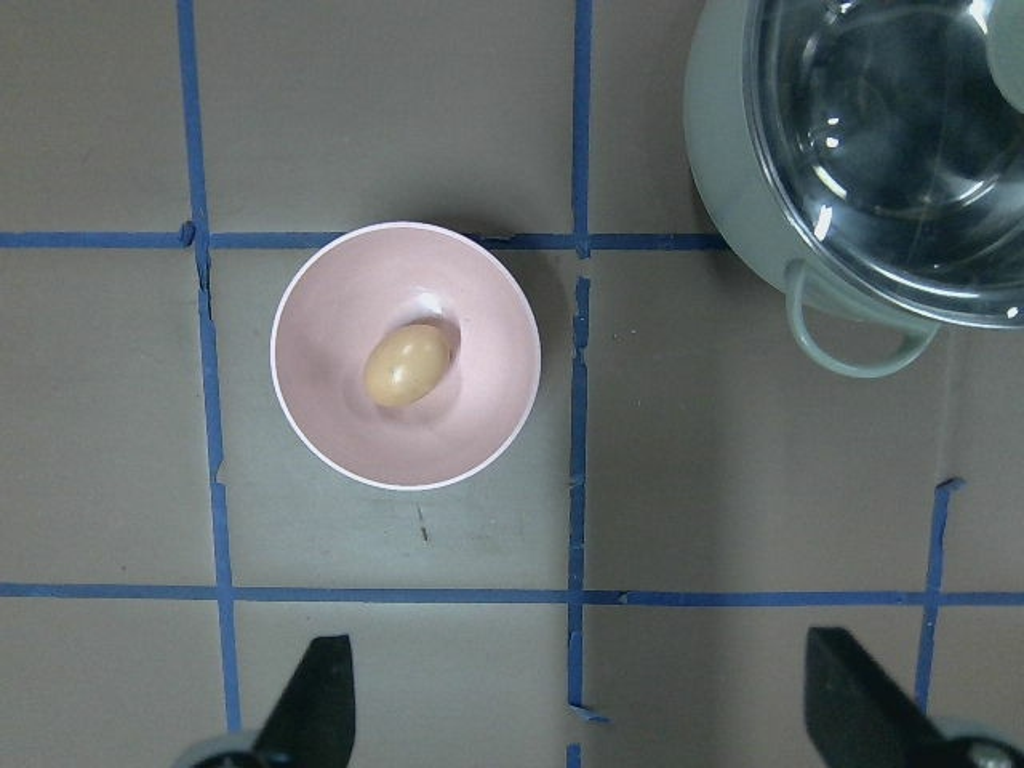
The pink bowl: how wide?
From the image, the width of the pink bowl is estimated at 5.6in.
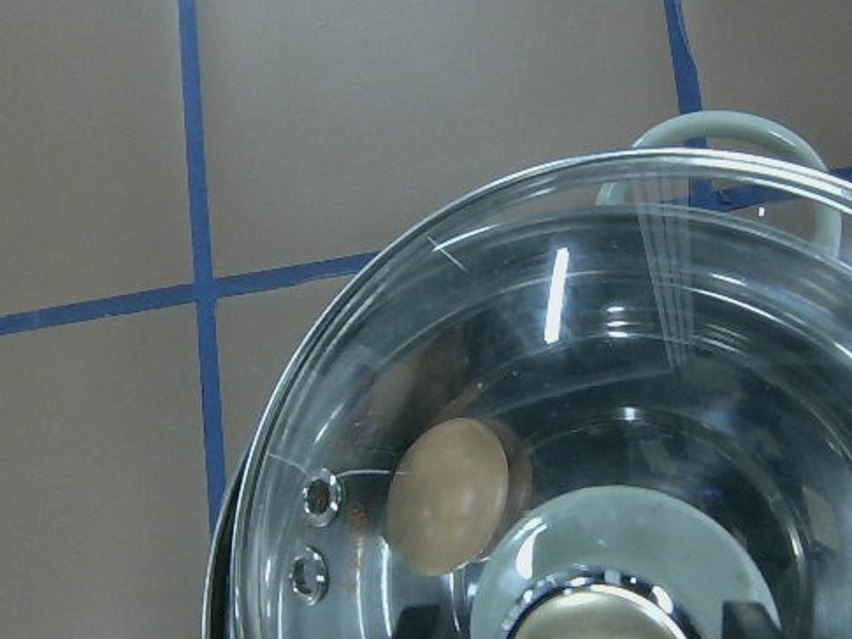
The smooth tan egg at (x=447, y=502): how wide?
From the image, the width of the smooth tan egg at (x=447, y=502) is estimated at 1.6in.
